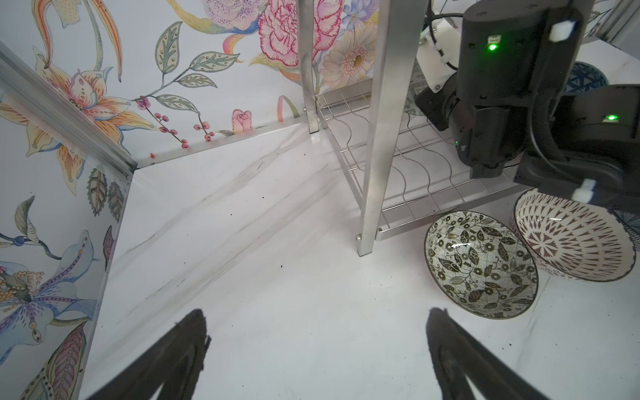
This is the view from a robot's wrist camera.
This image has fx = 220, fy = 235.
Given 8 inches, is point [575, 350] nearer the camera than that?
no
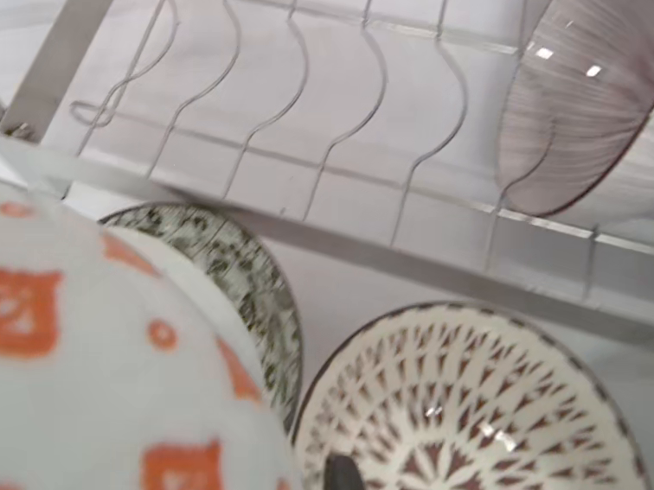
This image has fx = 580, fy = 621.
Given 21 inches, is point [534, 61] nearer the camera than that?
yes
